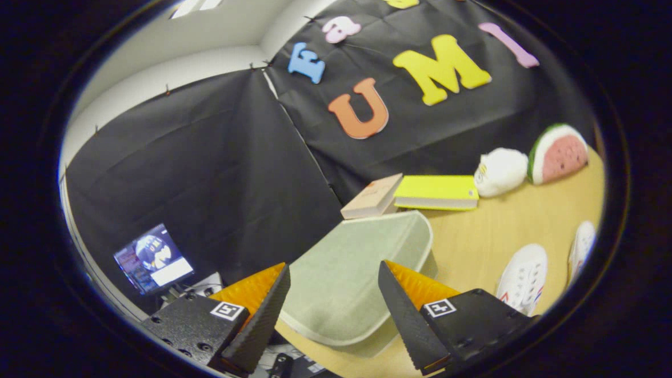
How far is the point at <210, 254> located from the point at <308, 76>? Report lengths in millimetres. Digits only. 1341
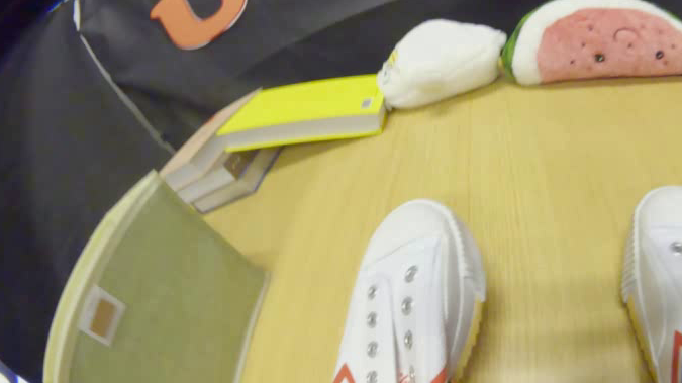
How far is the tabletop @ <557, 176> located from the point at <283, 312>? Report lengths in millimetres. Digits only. 263
